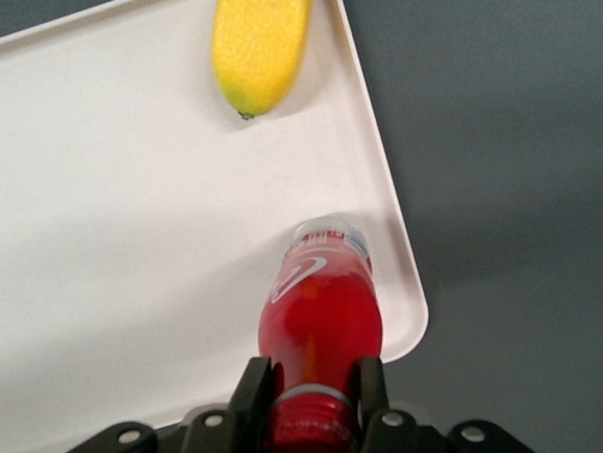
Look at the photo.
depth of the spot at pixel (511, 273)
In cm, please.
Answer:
31.2 cm
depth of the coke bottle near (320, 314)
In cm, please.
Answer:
15.5 cm
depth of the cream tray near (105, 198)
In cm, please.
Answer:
30.1 cm
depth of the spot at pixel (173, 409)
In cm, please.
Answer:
34.3 cm
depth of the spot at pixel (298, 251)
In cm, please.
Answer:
21.2 cm
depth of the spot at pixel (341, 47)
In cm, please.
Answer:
27.2 cm
